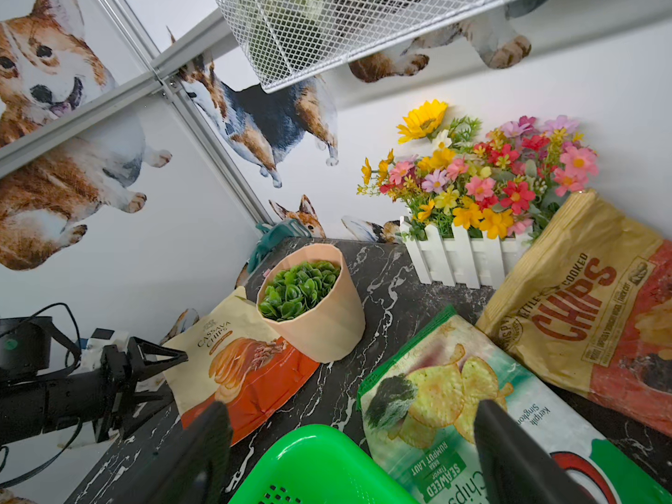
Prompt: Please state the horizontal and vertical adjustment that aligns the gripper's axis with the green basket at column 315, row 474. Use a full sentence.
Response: In its own frame, the gripper should go toward the green basket at column 315, row 474 by 38 mm left and 240 mm down.

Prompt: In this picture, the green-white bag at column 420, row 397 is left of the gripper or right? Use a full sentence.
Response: Horizontally, the green-white bag at column 420, row 397 is offset from the gripper to the right.

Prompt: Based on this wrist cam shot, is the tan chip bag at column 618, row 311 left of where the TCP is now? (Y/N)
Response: N.

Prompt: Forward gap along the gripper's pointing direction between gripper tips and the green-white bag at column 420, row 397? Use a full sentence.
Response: The axial distance from the jaws to the green-white bag at column 420, row 397 is 180 mm.

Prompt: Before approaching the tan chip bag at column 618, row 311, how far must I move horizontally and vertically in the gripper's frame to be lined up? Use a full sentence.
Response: The alignment correction needed for the tan chip bag at column 618, row 311 in the tool frame is 292 mm right and 135 mm down.

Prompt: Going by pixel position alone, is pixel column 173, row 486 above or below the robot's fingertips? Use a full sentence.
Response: In the photo, pixel column 173, row 486 is below the robot's fingertips.

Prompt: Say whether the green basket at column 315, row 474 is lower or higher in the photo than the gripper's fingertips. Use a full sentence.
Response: In the photo, the green basket at column 315, row 474 appears lower than the gripper's fingertips.

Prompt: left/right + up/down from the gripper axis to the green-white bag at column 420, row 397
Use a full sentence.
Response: To line the gripper up with the green-white bag at column 420, row 397 in its own frame, it should move 74 mm right and 222 mm down.

